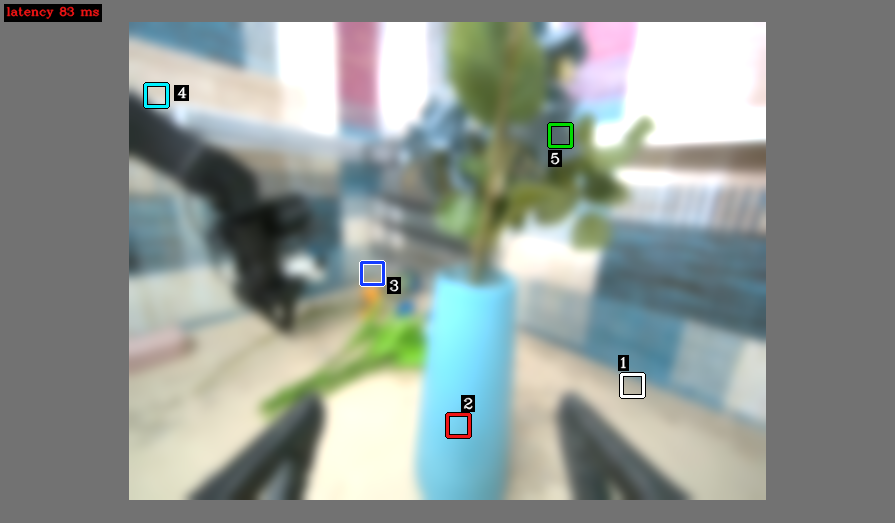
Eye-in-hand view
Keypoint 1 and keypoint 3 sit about 75.4 centimeters from each other.
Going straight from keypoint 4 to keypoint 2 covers 73.6 centimeters.
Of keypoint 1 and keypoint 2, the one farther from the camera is keypoint 1.
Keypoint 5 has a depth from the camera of 19.5 centimeters.
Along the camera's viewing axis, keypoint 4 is 48.1 centimeters out.
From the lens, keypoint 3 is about 92.9 centimeters away.
